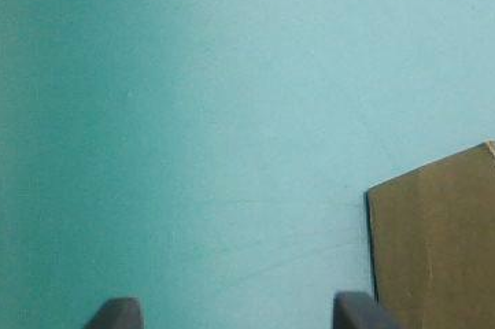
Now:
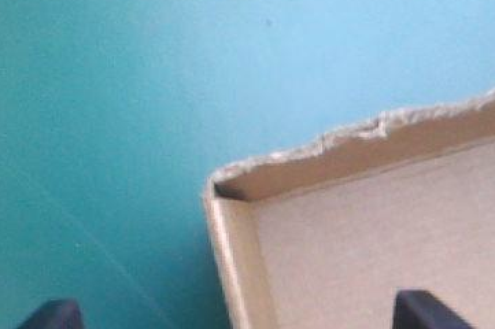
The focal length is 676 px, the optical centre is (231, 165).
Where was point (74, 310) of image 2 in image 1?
on the gripper
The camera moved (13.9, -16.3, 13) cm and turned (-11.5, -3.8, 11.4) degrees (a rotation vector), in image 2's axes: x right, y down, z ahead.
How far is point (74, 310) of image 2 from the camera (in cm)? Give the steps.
Match in image 1: it moves with the camera, so can't triangulate
Depth: about 11.2 cm
